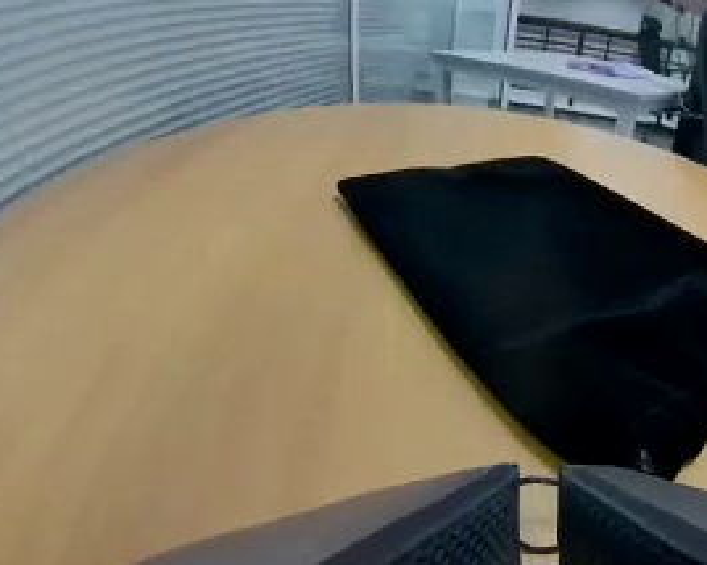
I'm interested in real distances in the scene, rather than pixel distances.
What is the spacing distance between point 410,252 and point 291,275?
0.268 ft

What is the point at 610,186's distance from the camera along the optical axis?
1.191 ft

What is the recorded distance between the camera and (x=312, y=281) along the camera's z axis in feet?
0.915

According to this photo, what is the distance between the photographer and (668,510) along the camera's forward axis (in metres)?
0.053

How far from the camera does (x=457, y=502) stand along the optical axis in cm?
8.6

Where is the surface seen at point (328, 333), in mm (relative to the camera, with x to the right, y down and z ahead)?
(-14, 29, 235)

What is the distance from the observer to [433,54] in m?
1.634

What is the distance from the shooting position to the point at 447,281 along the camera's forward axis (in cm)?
24.6

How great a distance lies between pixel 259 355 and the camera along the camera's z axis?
0.753ft

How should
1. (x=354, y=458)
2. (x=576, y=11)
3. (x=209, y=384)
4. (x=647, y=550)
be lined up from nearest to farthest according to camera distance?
(x=647, y=550), (x=354, y=458), (x=209, y=384), (x=576, y=11)

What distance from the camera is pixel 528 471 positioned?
143mm

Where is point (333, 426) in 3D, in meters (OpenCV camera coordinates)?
(-0.011, 0.064, 0.184)

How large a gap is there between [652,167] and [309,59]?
900 mm

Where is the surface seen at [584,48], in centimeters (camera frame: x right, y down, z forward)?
(233.3, -269.2, 352.3)

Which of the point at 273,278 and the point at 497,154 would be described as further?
the point at 497,154

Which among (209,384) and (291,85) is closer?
(209,384)

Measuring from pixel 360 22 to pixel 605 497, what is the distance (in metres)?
1.370

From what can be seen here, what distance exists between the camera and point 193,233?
363 mm

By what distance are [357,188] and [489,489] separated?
1.037 ft

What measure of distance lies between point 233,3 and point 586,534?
0.958 metres

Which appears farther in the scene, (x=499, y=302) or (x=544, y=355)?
(x=499, y=302)

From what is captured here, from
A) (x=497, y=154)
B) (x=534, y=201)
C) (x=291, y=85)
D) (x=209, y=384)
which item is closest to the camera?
(x=209, y=384)
